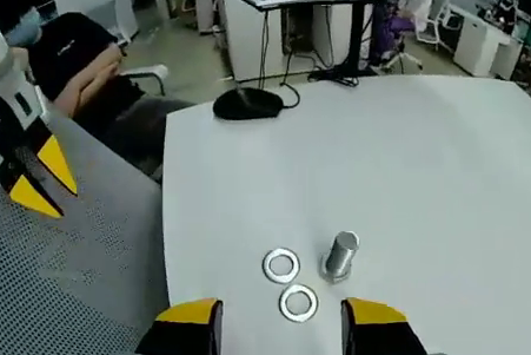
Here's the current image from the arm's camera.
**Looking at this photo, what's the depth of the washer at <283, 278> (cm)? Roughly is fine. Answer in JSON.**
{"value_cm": 23}

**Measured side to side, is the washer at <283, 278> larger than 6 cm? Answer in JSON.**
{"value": false}

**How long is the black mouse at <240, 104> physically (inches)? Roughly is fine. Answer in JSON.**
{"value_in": 4}

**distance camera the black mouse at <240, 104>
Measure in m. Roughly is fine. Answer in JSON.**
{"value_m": 0.37}

